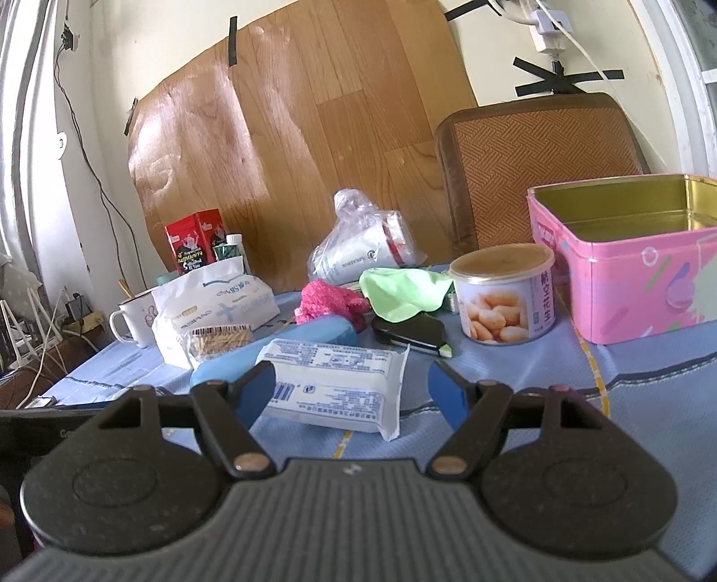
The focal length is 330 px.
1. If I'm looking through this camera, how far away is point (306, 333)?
26.7 centimeters
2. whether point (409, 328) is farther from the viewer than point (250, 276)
No
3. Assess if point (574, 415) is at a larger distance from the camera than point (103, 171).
No
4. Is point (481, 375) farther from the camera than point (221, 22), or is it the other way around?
Point (221, 22)
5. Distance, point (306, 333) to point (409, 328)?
8.4 centimeters
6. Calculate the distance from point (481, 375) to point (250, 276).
34.6 centimeters
